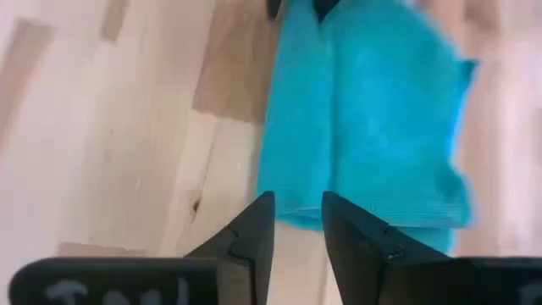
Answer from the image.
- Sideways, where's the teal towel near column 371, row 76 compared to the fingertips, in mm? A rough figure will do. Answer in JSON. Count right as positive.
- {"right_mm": 49}
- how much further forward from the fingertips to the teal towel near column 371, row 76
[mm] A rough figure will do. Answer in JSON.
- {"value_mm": 77}
